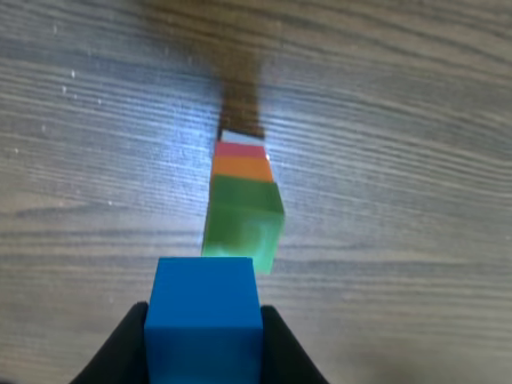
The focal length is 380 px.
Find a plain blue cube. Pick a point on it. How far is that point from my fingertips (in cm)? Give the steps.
Where the fingertips would meet: at (209, 324), depth ≈ 9.9 cm
Plain blue cube: at (204, 329), depth ≈ 7.8 cm
Forward = object depth - fingertip depth = 7.8 - 9.9 = -2.1 cm
Right of the fingertips ≈ -0.1 cm
Down from the fingertips ≈ -0.5 cm
Distance = √(forward² + right² + down²) = √((-2.1)² + (-0.1)² + (-0.5)²) = 2.2 cm
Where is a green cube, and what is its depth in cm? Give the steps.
Position in the image: (245, 221)
Edge pixels: (206, 219), (281, 230)
Size in pixels = √((281 - 206)² + (230 - 219)²) = 76 px
True size ≈ 2.6 cm
Depth = focal length · true size / size in pixels = 380 · 2.6 / 76 = 13.0 cm
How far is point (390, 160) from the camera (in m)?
0.22
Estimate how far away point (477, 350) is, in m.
0.29
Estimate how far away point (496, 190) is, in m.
0.23
